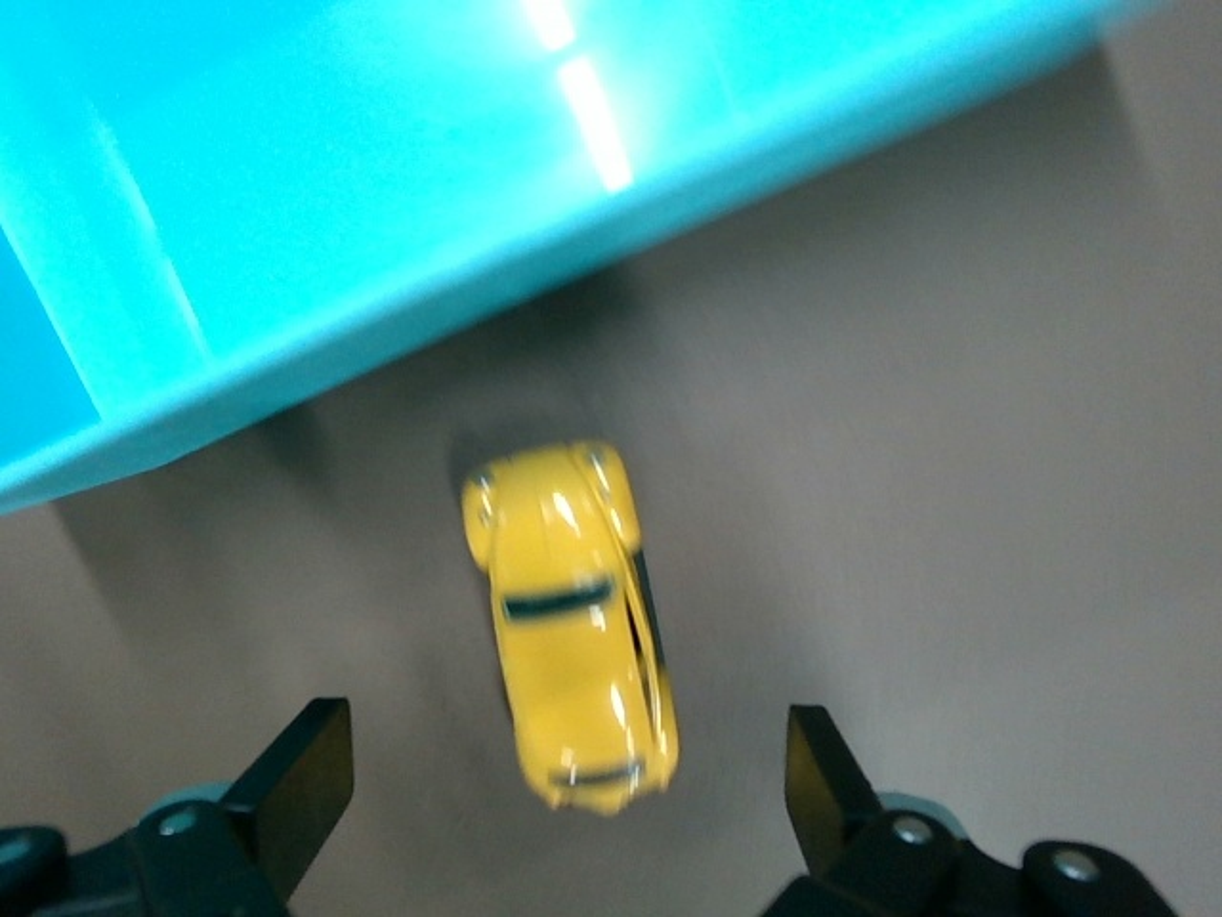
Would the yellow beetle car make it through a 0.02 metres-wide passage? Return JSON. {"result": false}
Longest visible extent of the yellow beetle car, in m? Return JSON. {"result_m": 0.099}
